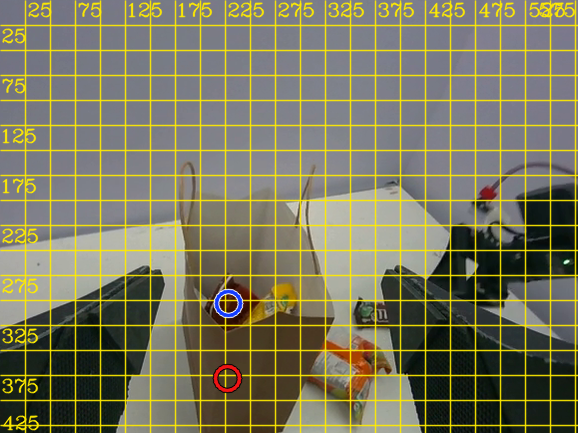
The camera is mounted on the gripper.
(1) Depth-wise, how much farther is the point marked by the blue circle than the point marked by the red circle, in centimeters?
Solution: 7.6 cm.
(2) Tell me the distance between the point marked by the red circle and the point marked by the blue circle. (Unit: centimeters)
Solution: 9.6 cm.
